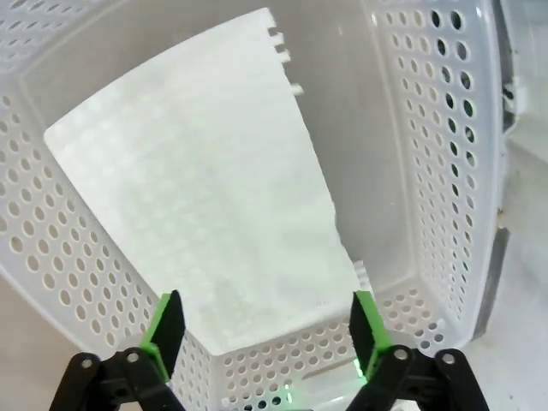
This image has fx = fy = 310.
Q: Depth estimate for the spot at (x=432, y=217), please. Answer in a sentence.
A: It's roughly 7.0in from the lens.
Q: The spot at (x=340, y=114) — depth? Tell me briefly.
A: 6.3in, roughly.
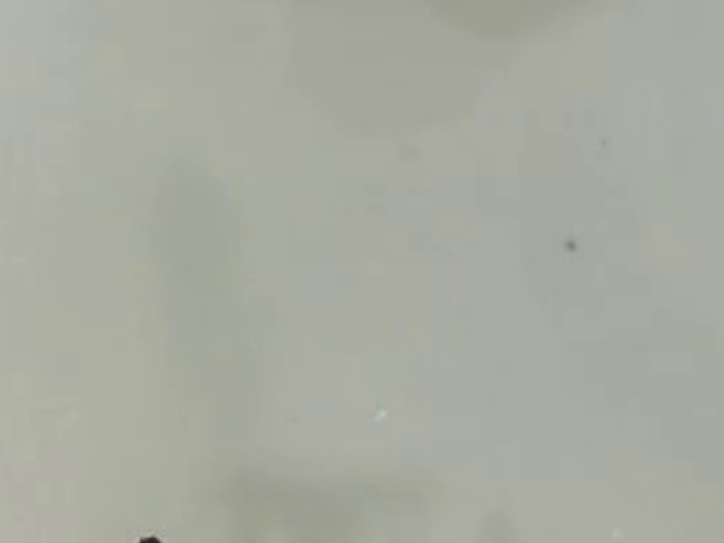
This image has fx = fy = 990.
Q: Depth estimate for the spot at (x=124, y=1), please. Answer in a sentence.
A: It's roughly 17.8in from the lens.
Q: The spot at (x=697, y=124) — depth? Tell me briefly.
A: 17.7in, roughly.
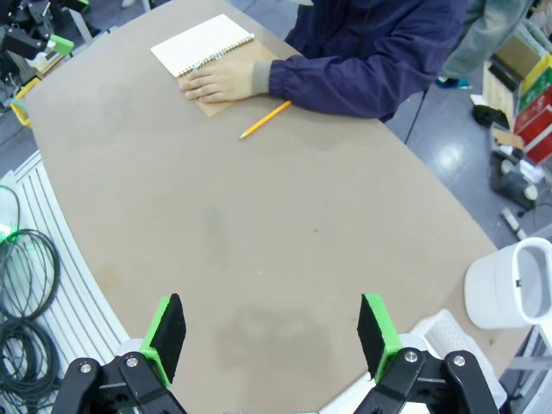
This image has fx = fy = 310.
Q: Depth estimate for the open spiral notepad located at (x=202, y=44), please. Answer in a sentence.
A: It's roughly 25.3in from the lens.
Q: The white lidded bin located at (x=512, y=284) — depth? Tell me briefly.
A: 13.6in, roughly.
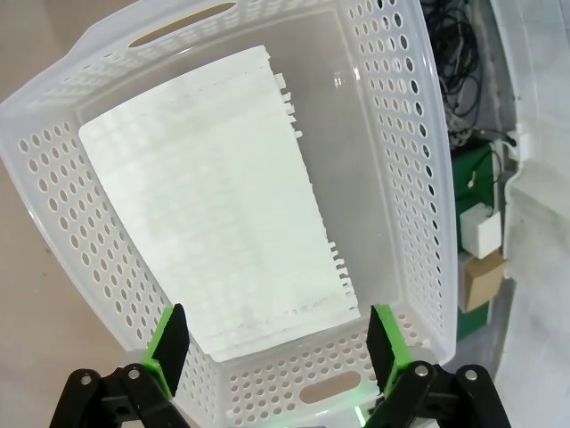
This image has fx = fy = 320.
Q: Depth estimate for the paper located at (x=215, y=224), please. Answer in a sentence.
A: It's roughly 8.8in from the lens.
Q: The spot at (x=438, y=26) — depth? Tell me briefly.
A: 37.7in, roughly.
